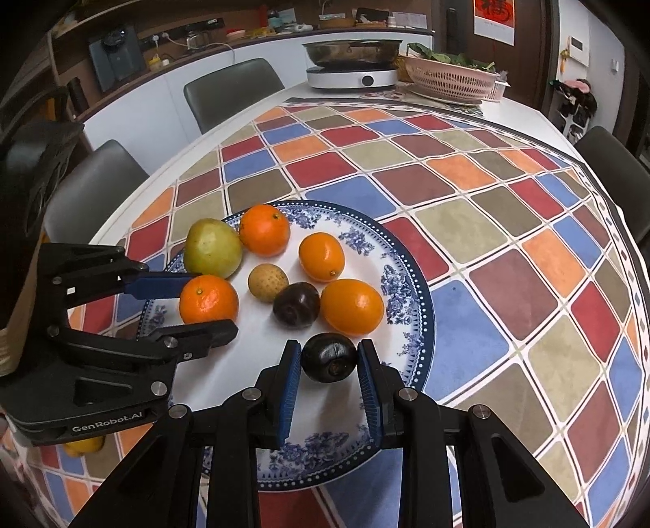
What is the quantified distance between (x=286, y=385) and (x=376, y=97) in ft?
1.940

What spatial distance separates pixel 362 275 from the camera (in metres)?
0.169

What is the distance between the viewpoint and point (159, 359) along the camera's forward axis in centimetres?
8.7

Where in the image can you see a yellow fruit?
[83,445]

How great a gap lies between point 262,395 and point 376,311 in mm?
79

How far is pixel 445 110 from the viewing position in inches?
15.29

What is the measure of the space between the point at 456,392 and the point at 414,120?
41.5 cm

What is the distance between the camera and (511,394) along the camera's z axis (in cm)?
11.5

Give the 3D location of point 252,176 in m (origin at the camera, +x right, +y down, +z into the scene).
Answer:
(-0.094, -0.127, 0.279)

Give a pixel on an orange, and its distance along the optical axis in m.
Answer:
(209, 299), 0.142 m

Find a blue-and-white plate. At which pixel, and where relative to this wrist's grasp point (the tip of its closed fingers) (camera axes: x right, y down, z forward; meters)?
(401,293), offset (0.045, -0.028, 0.024)

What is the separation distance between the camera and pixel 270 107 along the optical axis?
477 millimetres

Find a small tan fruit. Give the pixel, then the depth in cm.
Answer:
(268, 282), 15.6 cm

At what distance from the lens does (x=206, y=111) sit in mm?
550

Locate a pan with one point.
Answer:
[351, 61]

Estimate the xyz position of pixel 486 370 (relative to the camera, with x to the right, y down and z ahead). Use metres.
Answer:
(0.099, 0.057, 0.127)

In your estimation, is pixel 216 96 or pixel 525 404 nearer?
pixel 525 404

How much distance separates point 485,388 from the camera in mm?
121

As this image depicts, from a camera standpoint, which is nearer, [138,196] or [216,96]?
[138,196]

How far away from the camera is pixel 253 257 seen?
0.194 m

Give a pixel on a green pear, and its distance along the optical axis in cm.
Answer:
(213, 248), 15.8 cm

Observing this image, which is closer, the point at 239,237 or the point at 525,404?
the point at 525,404

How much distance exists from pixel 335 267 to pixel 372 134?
26.4 cm
